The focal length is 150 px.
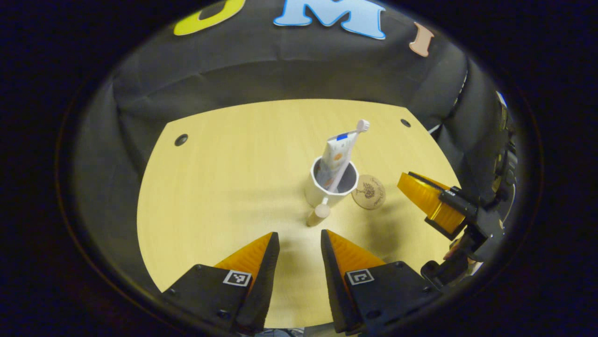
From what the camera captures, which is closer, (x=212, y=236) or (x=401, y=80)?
(x=212, y=236)

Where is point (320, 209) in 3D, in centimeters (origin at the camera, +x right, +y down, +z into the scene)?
(2.8, 5.7, 18.5)

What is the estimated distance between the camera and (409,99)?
514 millimetres

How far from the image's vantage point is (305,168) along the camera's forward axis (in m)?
0.329

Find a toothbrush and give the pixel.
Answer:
(355,135)

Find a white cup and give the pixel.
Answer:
[327,187]

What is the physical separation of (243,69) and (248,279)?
0.584 metres

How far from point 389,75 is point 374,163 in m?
0.458

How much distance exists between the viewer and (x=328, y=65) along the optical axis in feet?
1.307

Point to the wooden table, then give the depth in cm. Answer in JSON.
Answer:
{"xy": [224, 187], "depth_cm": 29.1}

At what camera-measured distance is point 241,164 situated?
325 mm

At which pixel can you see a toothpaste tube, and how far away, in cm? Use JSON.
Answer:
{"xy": [337, 154], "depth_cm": 17.8}

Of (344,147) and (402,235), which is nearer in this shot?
(344,147)

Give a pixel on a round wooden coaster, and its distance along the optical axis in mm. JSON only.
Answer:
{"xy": [369, 192], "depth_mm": 307}

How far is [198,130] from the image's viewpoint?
38.3 cm

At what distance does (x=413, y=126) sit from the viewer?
1.543 ft

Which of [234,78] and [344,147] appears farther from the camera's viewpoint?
[234,78]

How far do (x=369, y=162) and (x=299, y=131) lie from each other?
0.207m

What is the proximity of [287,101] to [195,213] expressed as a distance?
1.562 feet

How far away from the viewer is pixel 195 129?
1.268ft

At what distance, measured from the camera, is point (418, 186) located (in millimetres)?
157

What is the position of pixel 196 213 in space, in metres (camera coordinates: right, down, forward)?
(-0.215, 0.103, 0.252)
